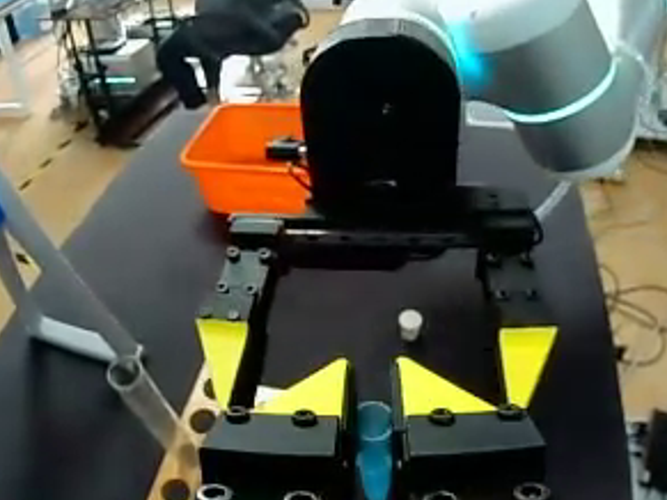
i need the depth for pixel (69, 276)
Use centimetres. 39.5cm
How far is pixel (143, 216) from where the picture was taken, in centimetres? 64.4cm
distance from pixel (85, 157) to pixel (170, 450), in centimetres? 229.7cm
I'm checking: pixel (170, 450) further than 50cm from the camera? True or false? False
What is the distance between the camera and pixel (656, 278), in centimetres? 140.9cm
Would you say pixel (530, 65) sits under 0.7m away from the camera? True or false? True
